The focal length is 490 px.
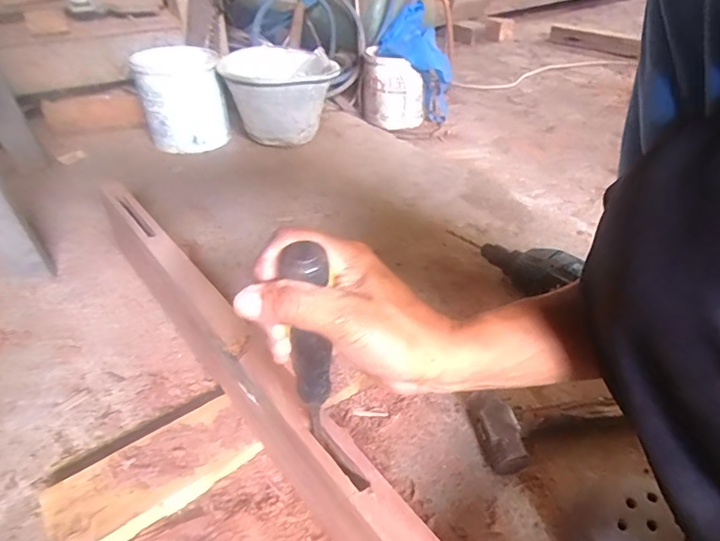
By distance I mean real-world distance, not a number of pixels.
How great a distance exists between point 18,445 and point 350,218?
583mm

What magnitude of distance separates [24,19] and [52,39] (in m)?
0.063

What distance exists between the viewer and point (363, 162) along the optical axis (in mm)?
1108

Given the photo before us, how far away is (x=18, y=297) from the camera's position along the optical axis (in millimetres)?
749

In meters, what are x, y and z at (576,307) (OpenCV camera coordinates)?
(0.144, 0.025, 0.311)

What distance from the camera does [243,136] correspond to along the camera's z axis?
1200mm

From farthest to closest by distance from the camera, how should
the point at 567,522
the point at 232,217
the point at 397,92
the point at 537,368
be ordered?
the point at 397,92
the point at 232,217
the point at 567,522
the point at 537,368

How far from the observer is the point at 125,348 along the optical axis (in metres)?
0.664

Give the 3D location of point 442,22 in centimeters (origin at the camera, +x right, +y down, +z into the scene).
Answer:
(30.0, -88.8, 170.7)

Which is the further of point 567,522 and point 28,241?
point 28,241

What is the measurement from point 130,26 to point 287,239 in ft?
3.802

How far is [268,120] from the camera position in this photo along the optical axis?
112.5 cm

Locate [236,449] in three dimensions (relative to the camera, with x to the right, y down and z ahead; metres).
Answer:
(-0.123, 0.181, 0.509)

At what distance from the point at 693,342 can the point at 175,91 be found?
1102 millimetres

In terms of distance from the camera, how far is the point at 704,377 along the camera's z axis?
199mm

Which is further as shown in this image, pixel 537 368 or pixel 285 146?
pixel 285 146

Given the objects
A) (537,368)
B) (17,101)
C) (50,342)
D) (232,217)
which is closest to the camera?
(537,368)

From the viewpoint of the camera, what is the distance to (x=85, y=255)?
830 mm

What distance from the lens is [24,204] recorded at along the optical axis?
94.3 centimetres

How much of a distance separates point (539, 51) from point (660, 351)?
231.4 cm

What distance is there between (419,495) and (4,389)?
506 mm

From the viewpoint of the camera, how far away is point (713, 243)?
0.167 meters

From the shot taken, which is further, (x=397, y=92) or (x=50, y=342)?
(x=397, y=92)
